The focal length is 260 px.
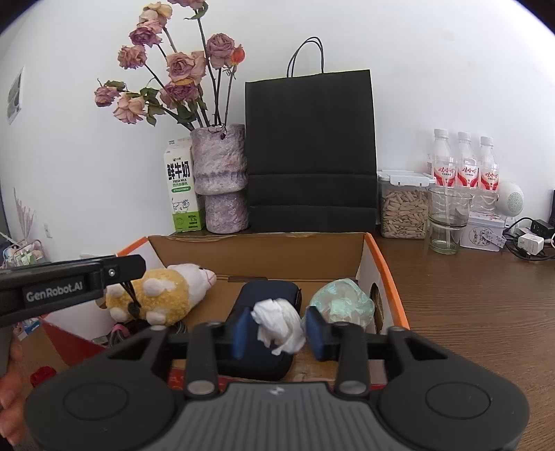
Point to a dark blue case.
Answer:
[267, 295]

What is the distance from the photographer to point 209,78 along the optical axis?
0.468 meters

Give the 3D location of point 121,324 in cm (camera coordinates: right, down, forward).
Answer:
(-17.5, 8.3, 24.2)

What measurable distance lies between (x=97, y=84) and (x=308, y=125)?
0.836m

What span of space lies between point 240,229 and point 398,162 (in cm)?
39.2

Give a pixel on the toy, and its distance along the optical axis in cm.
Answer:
[159, 295], 23.0 cm

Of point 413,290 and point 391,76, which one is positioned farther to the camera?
point 391,76

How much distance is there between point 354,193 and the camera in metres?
0.456

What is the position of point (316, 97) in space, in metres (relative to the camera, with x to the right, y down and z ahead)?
(0.071, -0.285, 0.417)

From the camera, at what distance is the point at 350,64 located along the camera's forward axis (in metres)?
0.445

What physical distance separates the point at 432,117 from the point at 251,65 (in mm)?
437

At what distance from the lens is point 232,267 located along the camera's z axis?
0.364 m

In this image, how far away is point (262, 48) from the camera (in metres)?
0.476

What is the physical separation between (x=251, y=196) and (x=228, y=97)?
9.37 inches

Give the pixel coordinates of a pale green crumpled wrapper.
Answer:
(343,302)

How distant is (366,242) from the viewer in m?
0.300

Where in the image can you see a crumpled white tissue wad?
[279, 328]

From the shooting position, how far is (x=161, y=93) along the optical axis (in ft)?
1.528

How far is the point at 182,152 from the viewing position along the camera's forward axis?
1.798 ft

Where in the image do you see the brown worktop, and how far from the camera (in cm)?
[468, 295], 27.3 cm
